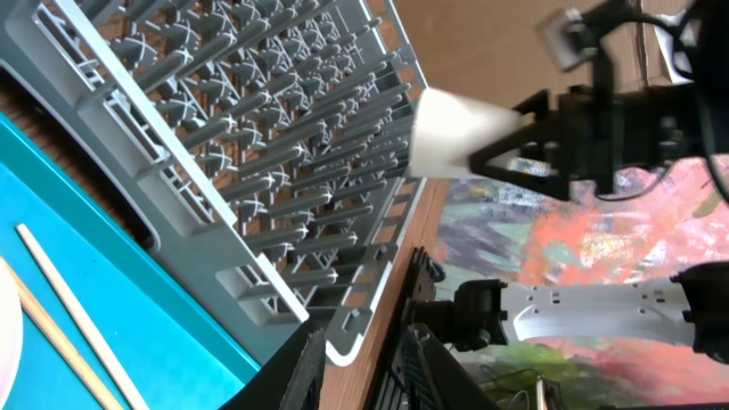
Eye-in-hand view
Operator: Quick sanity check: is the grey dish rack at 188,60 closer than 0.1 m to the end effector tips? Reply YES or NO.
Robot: NO
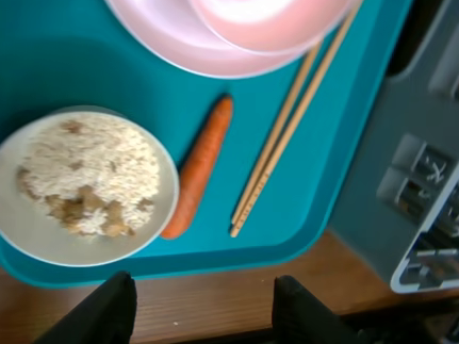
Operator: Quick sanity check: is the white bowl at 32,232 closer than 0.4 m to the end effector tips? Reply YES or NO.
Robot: YES
